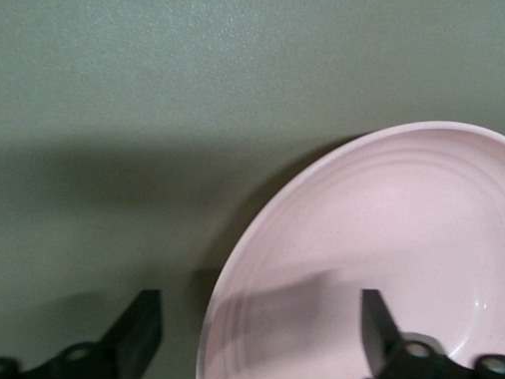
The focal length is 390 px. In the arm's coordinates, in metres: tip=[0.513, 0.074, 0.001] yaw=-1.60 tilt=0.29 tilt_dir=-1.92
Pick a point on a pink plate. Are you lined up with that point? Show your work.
Pink plate: pixel (438, 215)
Where the gripper would land: (257, 292)
Error right in the picture: about 0.093 m
Error up in the picture: about 0.025 m
Picture right, in the arm's axes = (cos(yaw), sin(yaw)) = (cos(-1.60), sin(-1.60)) = (-0.029, -1.000)
Picture up, in the arm's axes = (-sin(yaw), cos(yaw)) = (1.000, -0.029)
Move = error right * picture right + error up * picture up = 0.093 * (-0.029, -1.000) + 0.025 * (1.000, -0.029) = (0.022, -0.094) m
Goal = tip + move = (0.513, 0.074) + (0.022, -0.094) = (0.535, -0.020) m
Distance to move = sqrt(0.022^2 + (-0.094)^2) = 0.097 m
Lined up (within 0.02 m)? 0.097 >= 0.02, so no
